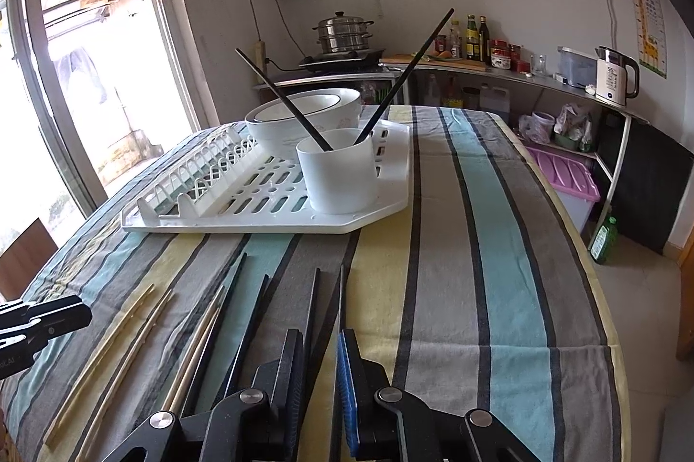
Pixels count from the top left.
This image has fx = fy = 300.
Keeping the white cup at (339,178) where it is, which way must the white drying rack at (225,187) be moved to reach it, right or left?
right
In terms of distance from the camera, is the white cup at (339,178) closer or farther than the white drying rack at (225,187)?
closer
Is the white cup at (339,178) too wide for the fingers, given they open to 14 cm? (Y/N)
N
